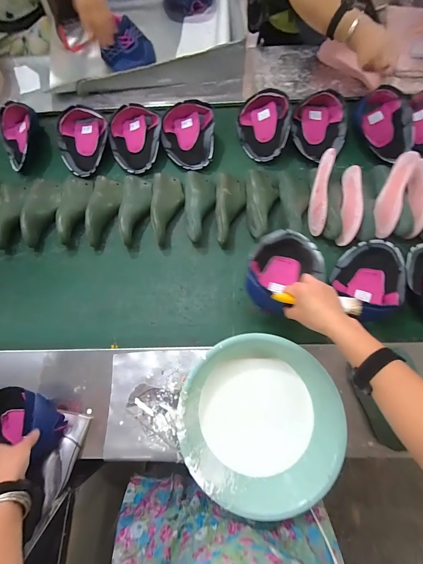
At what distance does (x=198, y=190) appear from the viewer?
753 mm

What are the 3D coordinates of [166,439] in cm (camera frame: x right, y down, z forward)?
(-10.1, 35.3, 60.5)

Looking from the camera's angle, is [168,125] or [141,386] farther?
[168,125]

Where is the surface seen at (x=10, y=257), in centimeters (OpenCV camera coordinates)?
(-59.4, -7.3, 79.5)

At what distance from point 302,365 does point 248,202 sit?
1.486 feet

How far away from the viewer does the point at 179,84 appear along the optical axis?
88.2cm

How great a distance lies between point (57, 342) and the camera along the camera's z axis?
75.4cm

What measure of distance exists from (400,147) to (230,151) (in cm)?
49.8

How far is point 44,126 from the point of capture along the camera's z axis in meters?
0.868

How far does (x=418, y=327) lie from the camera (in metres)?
0.675

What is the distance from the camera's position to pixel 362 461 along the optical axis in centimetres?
117.8

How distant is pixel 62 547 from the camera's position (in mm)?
560

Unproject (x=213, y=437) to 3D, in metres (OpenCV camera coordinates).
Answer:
(0.004, 0.337, 0.584)

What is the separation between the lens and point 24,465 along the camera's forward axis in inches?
17.86

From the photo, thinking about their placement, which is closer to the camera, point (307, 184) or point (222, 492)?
point (222, 492)

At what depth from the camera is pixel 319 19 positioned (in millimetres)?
698

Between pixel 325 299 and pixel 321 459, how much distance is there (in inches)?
12.22

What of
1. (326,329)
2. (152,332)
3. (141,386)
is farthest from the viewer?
(152,332)

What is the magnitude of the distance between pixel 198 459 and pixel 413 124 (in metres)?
1.051

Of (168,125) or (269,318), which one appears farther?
(168,125)

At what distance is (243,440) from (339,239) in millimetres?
553

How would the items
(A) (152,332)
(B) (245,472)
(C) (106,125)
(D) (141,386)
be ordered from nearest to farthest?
1. (B) (245,472)
2. (D) (141,386)
3. (A) (152,332)
4. (C) (106,125)

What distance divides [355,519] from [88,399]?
1.259 meters
